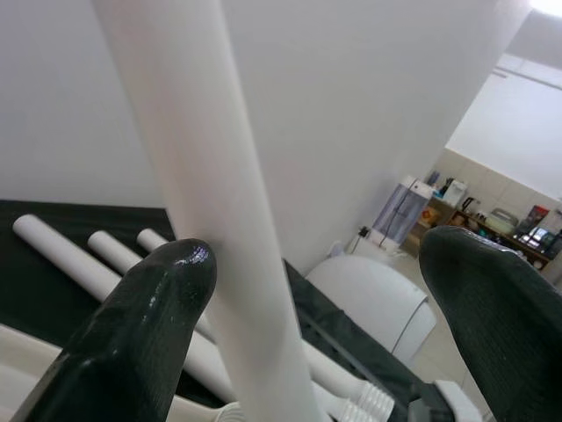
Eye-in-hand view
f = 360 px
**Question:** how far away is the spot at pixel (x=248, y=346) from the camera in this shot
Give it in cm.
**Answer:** It's roughly 11.2cm from the lens.

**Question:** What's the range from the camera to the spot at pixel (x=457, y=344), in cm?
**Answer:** It's about 8.3cm away.

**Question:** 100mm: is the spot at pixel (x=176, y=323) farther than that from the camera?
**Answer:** No

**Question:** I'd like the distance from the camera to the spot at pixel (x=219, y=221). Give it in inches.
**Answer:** 3.8in or so.

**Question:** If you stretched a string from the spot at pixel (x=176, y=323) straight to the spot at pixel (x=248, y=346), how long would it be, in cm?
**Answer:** Roughly 4.6cm.

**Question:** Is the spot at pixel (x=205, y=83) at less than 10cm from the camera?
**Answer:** Yes

